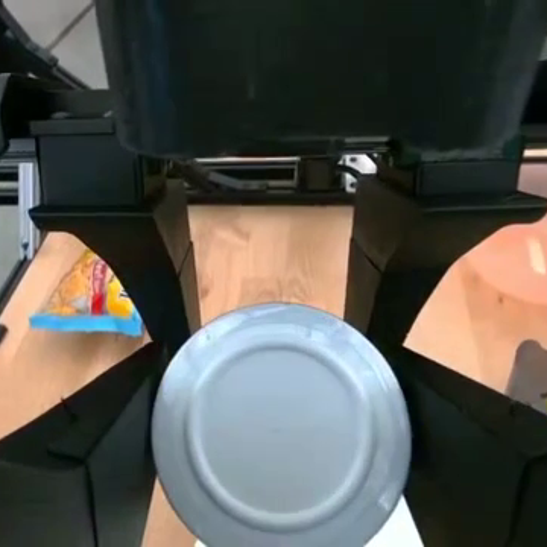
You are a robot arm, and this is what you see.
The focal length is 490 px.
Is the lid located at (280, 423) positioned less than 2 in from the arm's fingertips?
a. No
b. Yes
b. Yes
